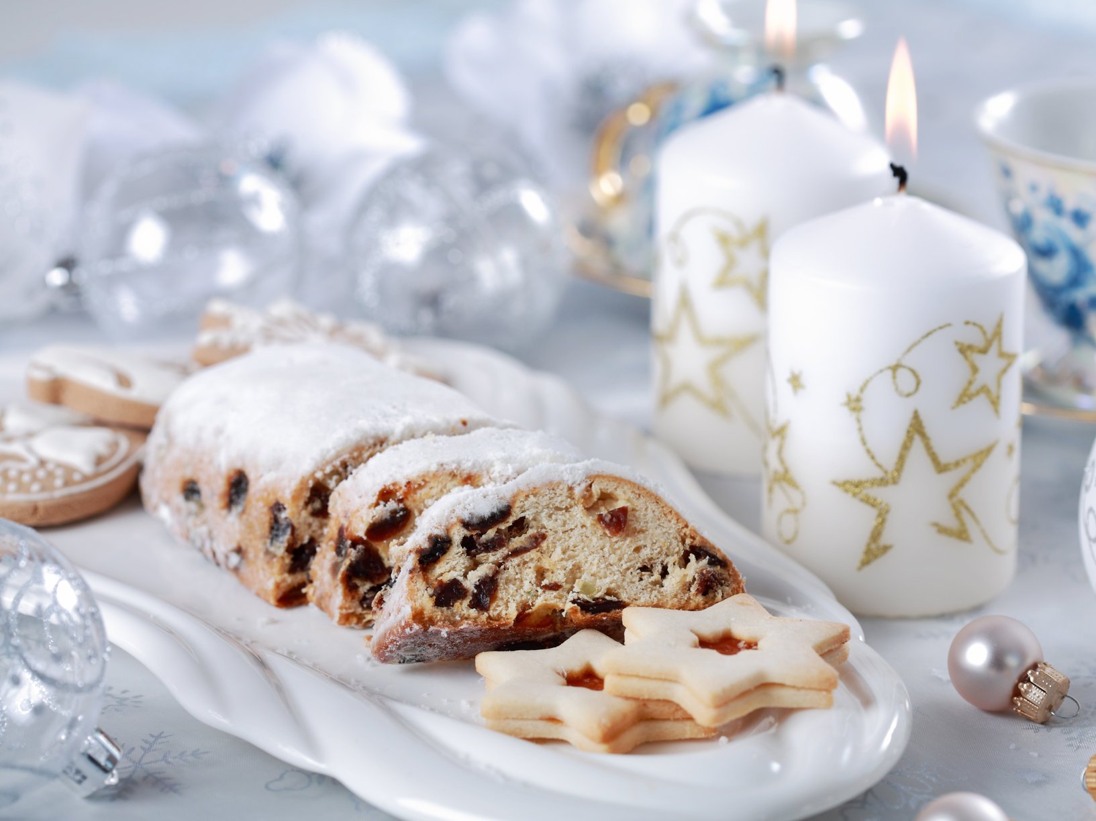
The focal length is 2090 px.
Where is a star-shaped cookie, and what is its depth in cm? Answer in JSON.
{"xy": [725, 659], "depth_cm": 45.5}
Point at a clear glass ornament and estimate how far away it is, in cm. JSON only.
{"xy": [187, 238], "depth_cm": 68.9}
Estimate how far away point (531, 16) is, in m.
0.85
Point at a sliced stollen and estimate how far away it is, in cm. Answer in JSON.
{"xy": [541, 564], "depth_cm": 48.4}
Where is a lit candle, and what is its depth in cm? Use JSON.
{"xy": [897, 396], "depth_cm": 51.0}
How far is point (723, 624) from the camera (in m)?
0.47
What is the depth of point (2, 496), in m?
0.55
